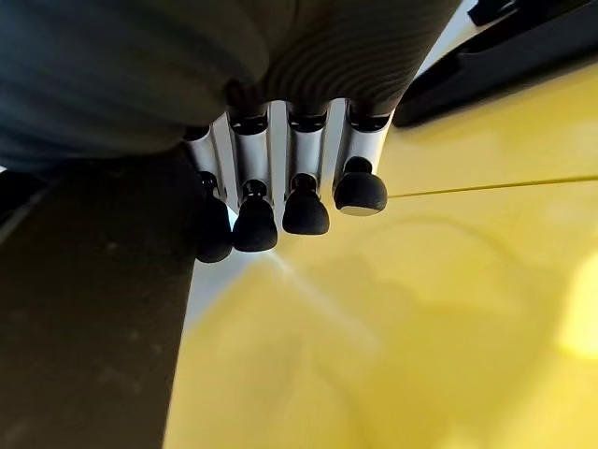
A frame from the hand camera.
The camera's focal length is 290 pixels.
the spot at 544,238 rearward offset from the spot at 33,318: 4.1 inches
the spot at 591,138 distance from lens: 6.2 inches
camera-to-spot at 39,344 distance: 1.6 inches
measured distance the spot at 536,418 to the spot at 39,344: 5.9 inches
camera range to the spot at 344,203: 4.3 inches
